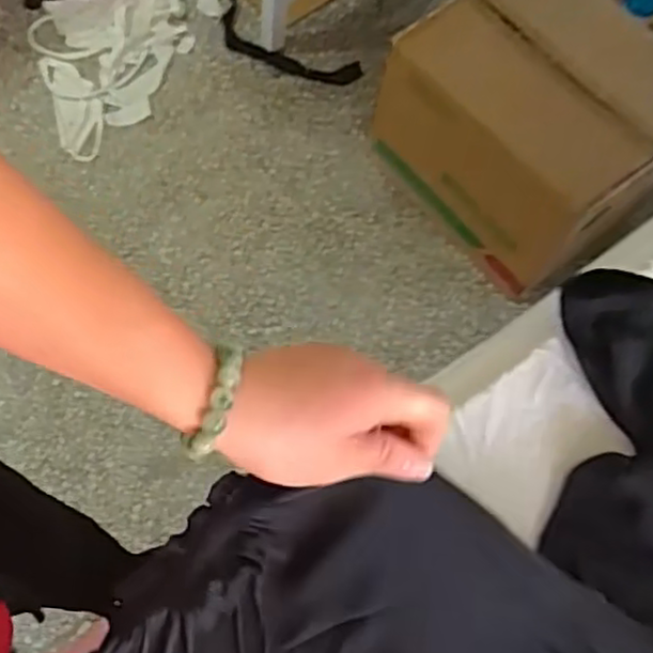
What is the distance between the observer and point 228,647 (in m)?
0.44

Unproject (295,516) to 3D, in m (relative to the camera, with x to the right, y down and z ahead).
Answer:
(-0.020, 0.119, 0.457)

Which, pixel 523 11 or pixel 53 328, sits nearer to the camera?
pixel 53 328

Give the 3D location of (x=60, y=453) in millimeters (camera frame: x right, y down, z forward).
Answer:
(-512, 243, 1352)

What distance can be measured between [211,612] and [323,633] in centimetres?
7.0

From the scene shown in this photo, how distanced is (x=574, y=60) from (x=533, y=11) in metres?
0.11

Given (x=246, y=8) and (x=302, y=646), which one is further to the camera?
(x=246, y=8)

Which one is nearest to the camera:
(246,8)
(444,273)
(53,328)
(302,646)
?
(53,328)

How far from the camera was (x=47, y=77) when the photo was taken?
171.4cm

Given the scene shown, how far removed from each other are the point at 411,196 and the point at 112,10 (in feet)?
2.74

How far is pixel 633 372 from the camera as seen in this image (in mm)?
525

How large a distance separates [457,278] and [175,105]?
73.6cm

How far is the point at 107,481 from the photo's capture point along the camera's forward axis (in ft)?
4.39

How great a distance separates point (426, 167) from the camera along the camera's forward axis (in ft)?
5.25

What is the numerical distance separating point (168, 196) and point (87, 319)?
1339mm

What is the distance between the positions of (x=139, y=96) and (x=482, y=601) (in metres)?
1.57

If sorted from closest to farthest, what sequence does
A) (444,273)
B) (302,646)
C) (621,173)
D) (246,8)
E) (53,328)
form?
(53,328), (302,646), (621,173), (444,273), (246,8)

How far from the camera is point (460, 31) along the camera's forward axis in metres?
1.45

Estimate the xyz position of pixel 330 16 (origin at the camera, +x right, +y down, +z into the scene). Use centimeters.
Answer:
(-0.7, -70.3, 184.8)

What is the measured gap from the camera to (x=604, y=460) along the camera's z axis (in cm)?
50.5

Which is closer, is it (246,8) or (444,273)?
(444,273)

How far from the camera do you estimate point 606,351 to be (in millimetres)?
531

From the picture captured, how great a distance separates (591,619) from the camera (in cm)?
44.5
